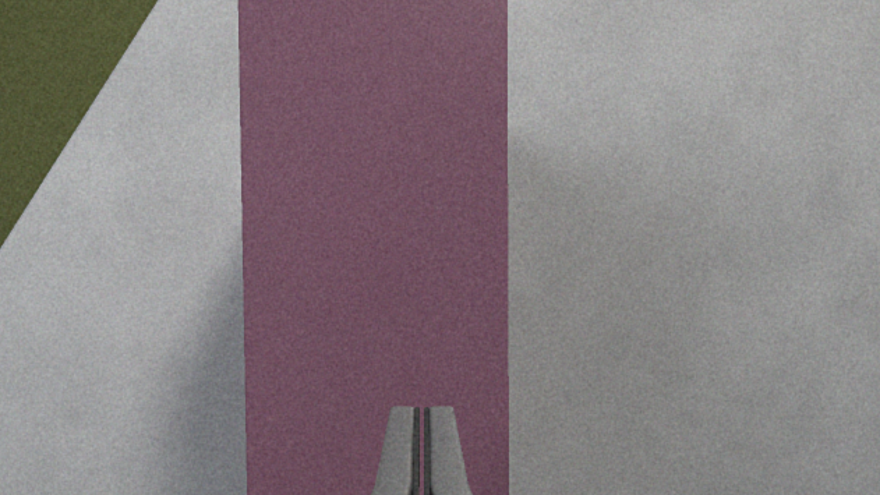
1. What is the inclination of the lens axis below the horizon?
approx. 83 degrees
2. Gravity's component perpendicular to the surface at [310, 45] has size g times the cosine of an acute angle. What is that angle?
approx. 0 degrees
